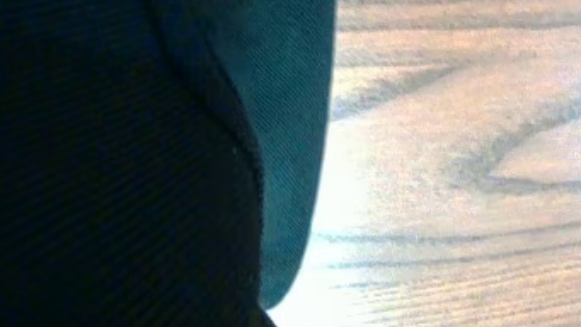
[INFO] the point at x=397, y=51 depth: 18 centimetres.
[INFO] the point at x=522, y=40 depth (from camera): 19 centimetres.
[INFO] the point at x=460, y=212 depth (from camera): 23 centimetres.
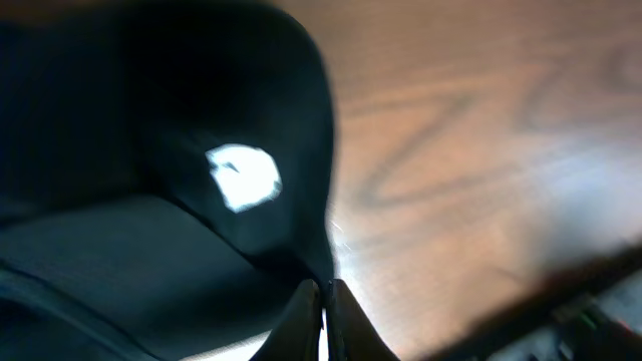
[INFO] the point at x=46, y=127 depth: 15 centimetres.
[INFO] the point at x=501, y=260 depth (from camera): 27 centimetres.
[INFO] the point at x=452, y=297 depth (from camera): 27 centimetres.
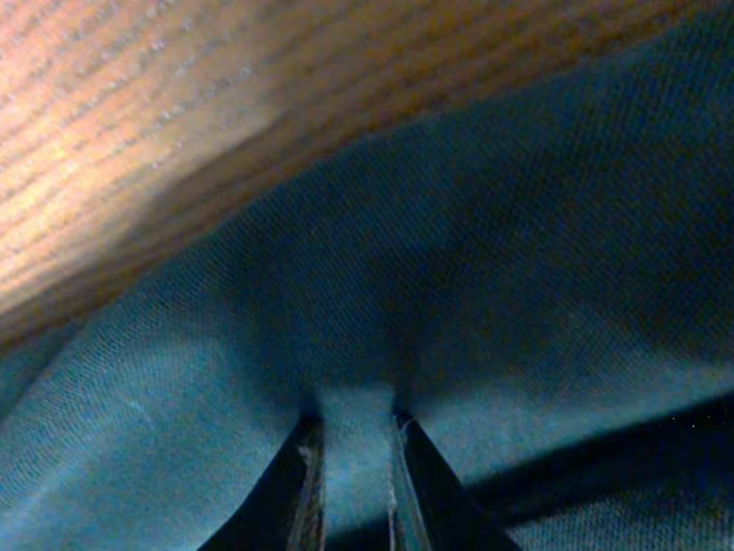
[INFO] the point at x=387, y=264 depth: 9 centimetres.
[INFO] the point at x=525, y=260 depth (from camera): 9 centimetres.
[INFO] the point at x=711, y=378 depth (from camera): 9 centimetres.
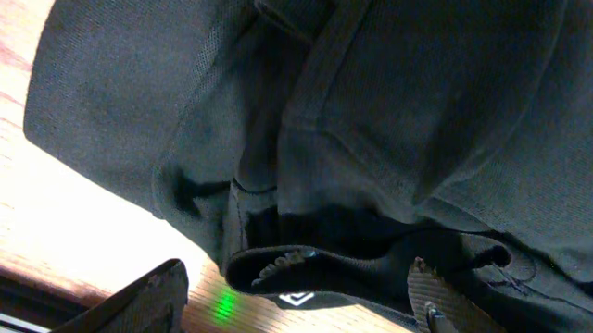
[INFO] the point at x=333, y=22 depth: 10 centimetres.
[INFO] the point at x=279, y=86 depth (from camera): 11 centimetres.
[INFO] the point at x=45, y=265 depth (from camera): 18 centimetres.
